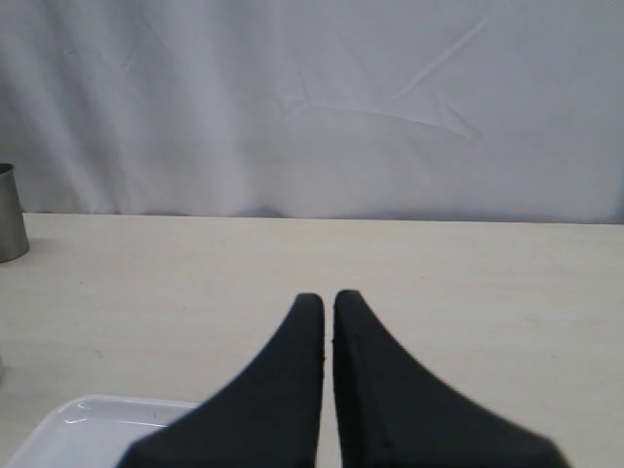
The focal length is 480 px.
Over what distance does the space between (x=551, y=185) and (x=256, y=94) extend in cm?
44.8

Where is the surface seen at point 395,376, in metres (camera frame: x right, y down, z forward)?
(0.013, 0.025, 0.076)

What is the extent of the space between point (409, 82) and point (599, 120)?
0.256 m

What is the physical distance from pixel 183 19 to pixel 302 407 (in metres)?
0.708

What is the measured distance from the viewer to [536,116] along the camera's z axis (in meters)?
0.664

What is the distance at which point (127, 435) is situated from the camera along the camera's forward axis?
390 millimetres

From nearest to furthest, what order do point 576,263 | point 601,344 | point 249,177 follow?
1. point 601,344
2. point 576,263
3. point 249,177

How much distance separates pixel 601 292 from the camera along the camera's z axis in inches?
21.11

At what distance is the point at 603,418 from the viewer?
37.7 centimetres

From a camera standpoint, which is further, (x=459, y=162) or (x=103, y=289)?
(x=459, y=162)

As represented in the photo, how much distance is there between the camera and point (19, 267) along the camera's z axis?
673mm

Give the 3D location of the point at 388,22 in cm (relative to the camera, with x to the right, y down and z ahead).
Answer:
(10.4, -25.8, 64.7)

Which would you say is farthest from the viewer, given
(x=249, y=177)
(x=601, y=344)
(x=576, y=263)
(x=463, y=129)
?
(x=249, y=177)

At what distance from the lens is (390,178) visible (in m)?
0.736

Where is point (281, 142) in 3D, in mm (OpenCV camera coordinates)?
(-46, -112, 738)

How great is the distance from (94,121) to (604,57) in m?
0.739

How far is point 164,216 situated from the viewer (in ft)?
2.683

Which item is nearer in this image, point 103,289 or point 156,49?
point 103,289

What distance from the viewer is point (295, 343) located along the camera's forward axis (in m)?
0.088

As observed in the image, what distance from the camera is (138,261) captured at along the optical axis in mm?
669

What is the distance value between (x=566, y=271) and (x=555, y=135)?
20.1 cm

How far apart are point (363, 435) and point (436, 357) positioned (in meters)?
0.418

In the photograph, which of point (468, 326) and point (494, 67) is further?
point (494, 67)
